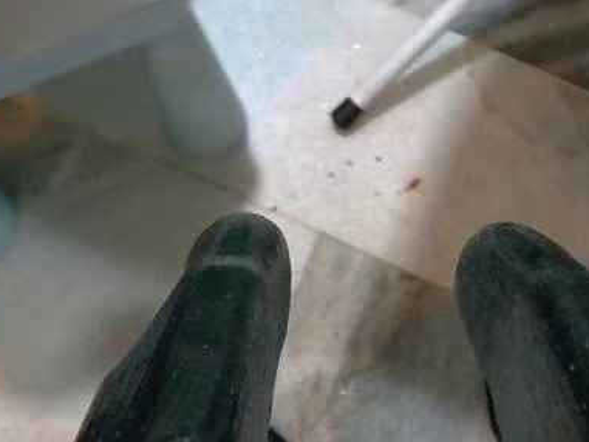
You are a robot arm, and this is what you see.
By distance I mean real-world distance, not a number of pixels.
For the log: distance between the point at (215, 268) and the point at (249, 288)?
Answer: 6 millimeters
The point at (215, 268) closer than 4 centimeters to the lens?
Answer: no
